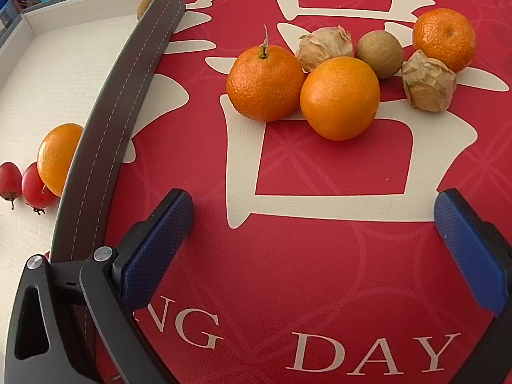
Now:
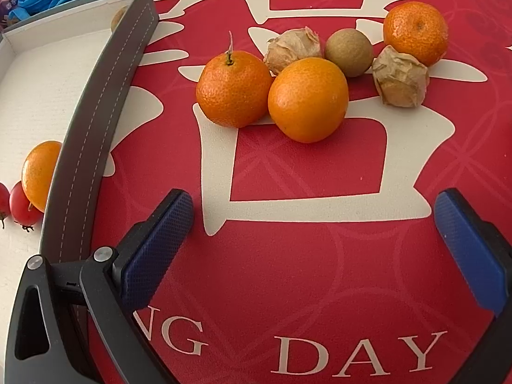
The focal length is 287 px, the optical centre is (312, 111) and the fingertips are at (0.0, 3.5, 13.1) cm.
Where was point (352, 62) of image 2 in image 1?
[383, 64]
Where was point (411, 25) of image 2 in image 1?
[441, 31]
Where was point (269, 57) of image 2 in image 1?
[301, 54]
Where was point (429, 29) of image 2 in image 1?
[458, 37]
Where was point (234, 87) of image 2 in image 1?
[268, 81]
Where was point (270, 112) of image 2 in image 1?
[302, 108]
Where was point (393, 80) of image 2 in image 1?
[423, 84]
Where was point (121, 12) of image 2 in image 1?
out of view
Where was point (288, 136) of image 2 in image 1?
[318, 133]
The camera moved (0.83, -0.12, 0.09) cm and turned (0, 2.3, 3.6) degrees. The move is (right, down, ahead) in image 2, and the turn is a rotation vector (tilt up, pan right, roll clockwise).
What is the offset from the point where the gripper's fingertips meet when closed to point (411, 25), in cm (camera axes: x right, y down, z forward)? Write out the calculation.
Match in image 1: (441, 31)
Lens distortion: too large to triangulate
Depth ≈ 13.6 cm
Right of the camera ≈ 5.1 cm
Down from the camera ≈ -4.4 cm
Offset = (right, down, depth) - fingertips = (5.1, -4.4, 13.6) - (0.0, 3.5, 13.1) = (5.1, -7.9, 0.5) cm
Between the fingers? no
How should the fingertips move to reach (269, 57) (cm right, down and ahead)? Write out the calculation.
Match in image 1: (301, 54)
Lens distortion: small
With the camera's turn undone = (301, 54) rotated by (0, -2.3, -3.6) degrees = (286, 55)
Disparity in x = 286 - 269 = 17 px
Pixels from centre = 286 - 312 = -26 px
Depth = (focal length · move right - pixels from centre · move ahead) / disparity = (287 · 0.83 - (-26) · 0.09) / 17 = (238.21 - (-2.34)) / 17 = 240.55 / 17 = 14.2 cm
Right of the camera = (x - centre x) · depth / focal length = (269 - 312) · 14.2 / 287 = -2.1 cm
Down from the camera = (y - centre y) · depth / focal length = (57 - 111) · 14.2 / 287 = -2.7 cm
Offset = (right, down, depth) - fingertips = (-2.1, -2.7, 14.2) - (0.0, 3.5, 13.1) = (-2.1, -6.2, 1.1) cm
Between the fingers? no
